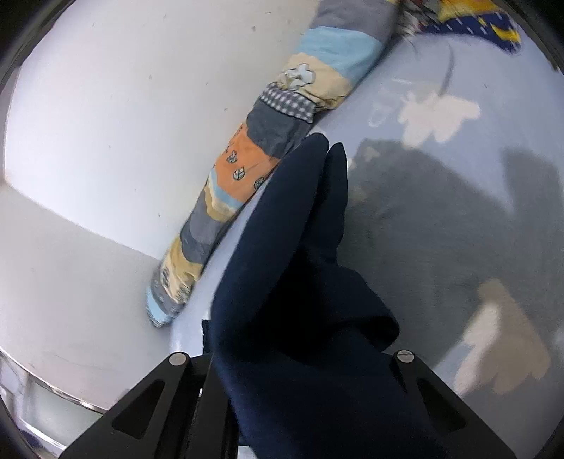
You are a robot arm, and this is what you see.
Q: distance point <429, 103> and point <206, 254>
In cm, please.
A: Around 71.6 cm.
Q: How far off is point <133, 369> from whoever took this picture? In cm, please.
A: 73.3 cm.
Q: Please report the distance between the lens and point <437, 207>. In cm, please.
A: The camera is 16.4 cm from point <437, 207>.
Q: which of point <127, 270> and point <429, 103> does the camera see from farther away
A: Point <127, 270> is deeper.
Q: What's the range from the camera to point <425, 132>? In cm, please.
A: That's 19.2 cm.
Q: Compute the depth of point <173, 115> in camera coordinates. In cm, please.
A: The depth is 79.3 cm.
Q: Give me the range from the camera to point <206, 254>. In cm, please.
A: Looks like 70.0 cm.
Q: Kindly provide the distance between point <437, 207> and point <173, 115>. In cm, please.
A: About 107.4 cm.
